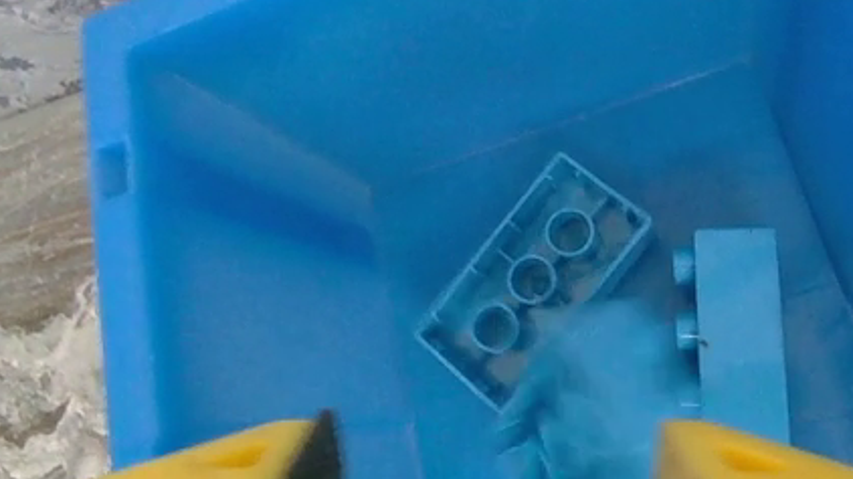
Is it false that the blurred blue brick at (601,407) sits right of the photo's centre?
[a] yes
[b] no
b
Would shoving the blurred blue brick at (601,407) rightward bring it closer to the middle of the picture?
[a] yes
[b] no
b
